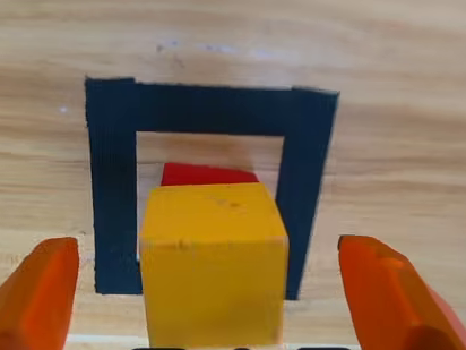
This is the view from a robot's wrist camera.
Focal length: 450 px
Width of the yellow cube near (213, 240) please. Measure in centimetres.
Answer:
3.8
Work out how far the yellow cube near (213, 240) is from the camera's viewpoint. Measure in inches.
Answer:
4.5
